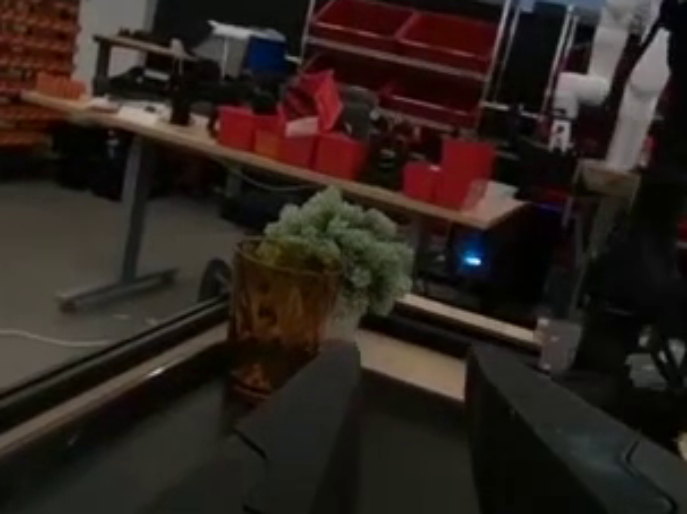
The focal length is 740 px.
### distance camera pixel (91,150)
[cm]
490.3 centimeters.

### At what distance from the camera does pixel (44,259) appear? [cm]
356.4 centimeters.

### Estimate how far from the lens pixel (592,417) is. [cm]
8.1 centimeters.

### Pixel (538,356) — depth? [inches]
31.5 inches.

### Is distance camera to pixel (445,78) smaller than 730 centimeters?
Yep.

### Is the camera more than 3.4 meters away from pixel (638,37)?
Nope.

